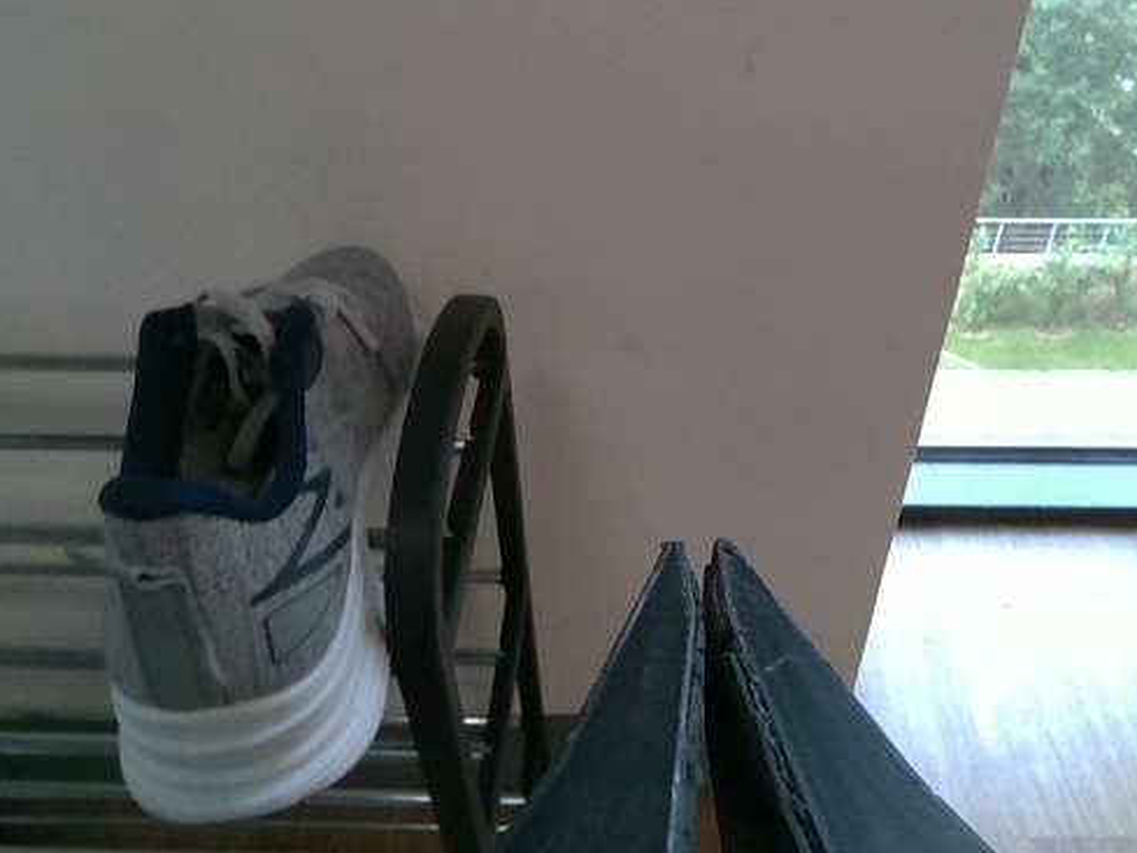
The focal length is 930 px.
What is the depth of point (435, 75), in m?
0.42
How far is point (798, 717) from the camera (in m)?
0.07
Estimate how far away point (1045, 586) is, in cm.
101.5
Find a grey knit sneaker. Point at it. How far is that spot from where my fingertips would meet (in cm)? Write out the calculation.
Where the fingertips would meet: at (699, 570), depth ~ 10.0 cm
Grey knit sneaker: at (245, 654), depth ~ 24.8 cm
Forward = object depth - fingertip depth = 24.8 - 10.0 = 14.8 cm
Right of the fingertips ~ -11.1 cm
Down from the fingertips ~ 5.6 cm
Total distance = sqrt(forward**2 + right**2 + down**2) = sqrt(14.8**2 + (-11.1)**2 + 5.6**2) = 19.3 cm
